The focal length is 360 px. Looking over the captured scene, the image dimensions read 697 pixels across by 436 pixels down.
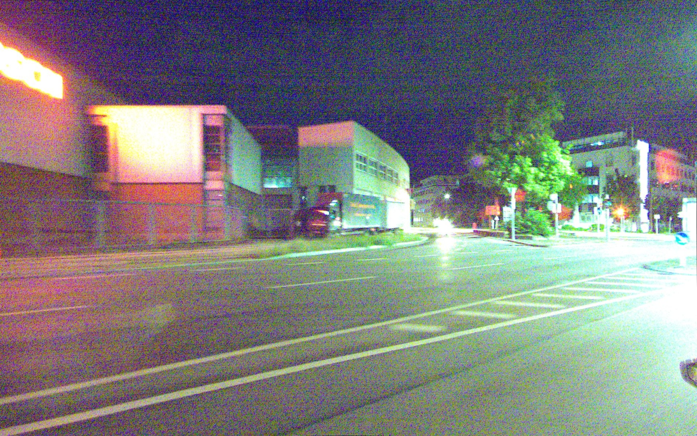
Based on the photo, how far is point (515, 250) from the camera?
58.8 feet

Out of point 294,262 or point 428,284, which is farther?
point 294,262

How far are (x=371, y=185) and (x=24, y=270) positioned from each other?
3539 centimetres

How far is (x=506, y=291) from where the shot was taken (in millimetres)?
7490

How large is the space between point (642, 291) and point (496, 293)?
10.9 ft

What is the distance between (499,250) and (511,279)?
925cm

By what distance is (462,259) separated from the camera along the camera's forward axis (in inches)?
532

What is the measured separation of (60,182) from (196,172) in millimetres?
8351

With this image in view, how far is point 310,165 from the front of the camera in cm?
3911

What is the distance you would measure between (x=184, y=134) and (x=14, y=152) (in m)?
9.35

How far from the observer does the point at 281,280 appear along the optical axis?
8.61 metres

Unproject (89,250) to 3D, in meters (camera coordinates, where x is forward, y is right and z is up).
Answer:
(16.46, -12.07, -1.30)

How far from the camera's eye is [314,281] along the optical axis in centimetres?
837

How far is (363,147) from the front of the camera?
132ft

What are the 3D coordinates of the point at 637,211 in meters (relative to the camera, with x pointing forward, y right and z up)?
(74.97, 60.09, 1.83)

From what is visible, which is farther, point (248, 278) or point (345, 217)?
point (345, 217)

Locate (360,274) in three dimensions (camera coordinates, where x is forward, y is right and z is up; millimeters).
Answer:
(9457, 240, -1374)

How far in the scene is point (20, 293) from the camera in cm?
660

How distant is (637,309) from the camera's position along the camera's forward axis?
6.18 meters

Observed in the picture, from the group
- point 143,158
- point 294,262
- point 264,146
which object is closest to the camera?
point 294,262

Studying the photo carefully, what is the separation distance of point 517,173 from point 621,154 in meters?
54.7

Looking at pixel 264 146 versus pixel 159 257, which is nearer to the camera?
pixel 159 257

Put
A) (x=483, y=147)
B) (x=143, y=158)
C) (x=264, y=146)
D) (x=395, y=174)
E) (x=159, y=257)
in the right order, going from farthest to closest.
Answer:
(x=395, y=174) > (x=264, y=146) > (x=483, y=147) > (x=143, y=158) > (x=159, y=257)
